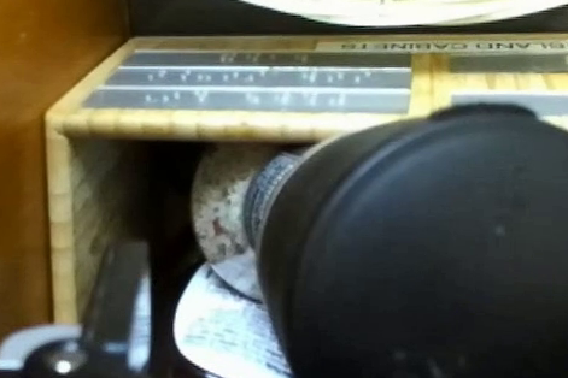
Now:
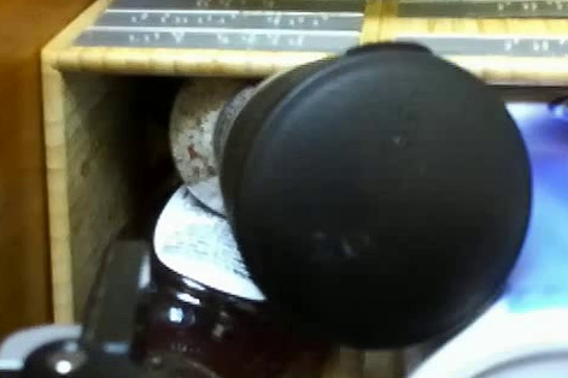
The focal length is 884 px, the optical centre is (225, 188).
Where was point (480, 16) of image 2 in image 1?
[546, 70]
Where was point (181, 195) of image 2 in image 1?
[204, 275]
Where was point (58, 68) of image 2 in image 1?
[64, 132]
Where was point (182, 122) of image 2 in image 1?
[206, 192]
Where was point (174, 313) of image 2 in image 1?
out of view
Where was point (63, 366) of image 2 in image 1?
on the gripper
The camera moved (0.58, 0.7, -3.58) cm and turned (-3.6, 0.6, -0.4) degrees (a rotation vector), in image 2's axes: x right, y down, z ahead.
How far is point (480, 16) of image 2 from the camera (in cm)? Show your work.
Match in image 1: (546, 70)
Lens distortion: small
Corrected for the turn = (546, 70) rotated by (3.6, -0.6, 0.4) degrees = (540, 16)
Parallax in x = 540 − 480 = 60 px
Pixels from centre = 540 − 225 = 315 px
Depth = (focal length × move right − pixels from centre × move ahead) / parallax = (884 × 0.58 − 315 × (-3.58)) / 60 = (512.72 − (-1127.7)) / 60 = 1640.42 / 60 = 27.3 cm
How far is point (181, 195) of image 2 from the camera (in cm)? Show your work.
Match in image 1: (204, 275)
Lens distortion: small
Corrected for the turn = (204, 275) rotated by (3.6, -0.6, 0.4) degrees = (194, 219)
Parallax in y = 219 − 195 = 24 px
Pixels from centre = 219 − 188 = 31 px
Depth = (focal length × move down − pixels from centre × move ahead) / parallax = (884 × 0.7 − 31 × (-3.58)) / 24 = (618.8 − (-110.98)) / 24 = 729.78 / 24 = 30.4 cm
